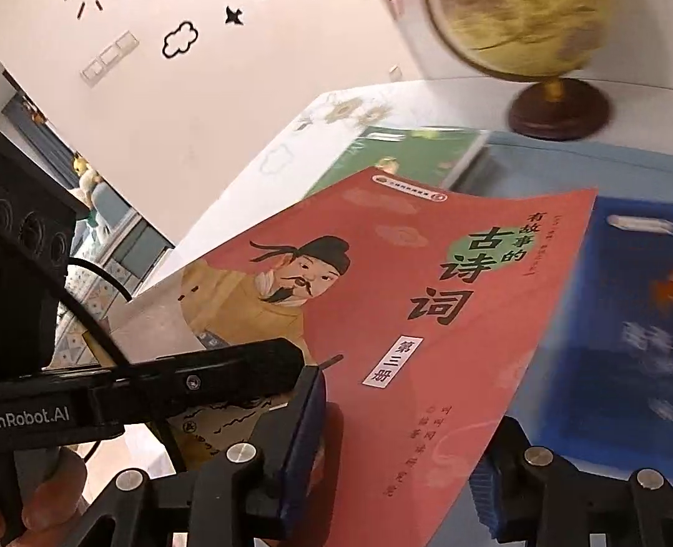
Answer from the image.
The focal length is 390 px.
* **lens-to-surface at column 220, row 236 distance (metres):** 0.650
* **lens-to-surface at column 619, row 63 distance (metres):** 0.336
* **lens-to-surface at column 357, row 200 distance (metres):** 0.215
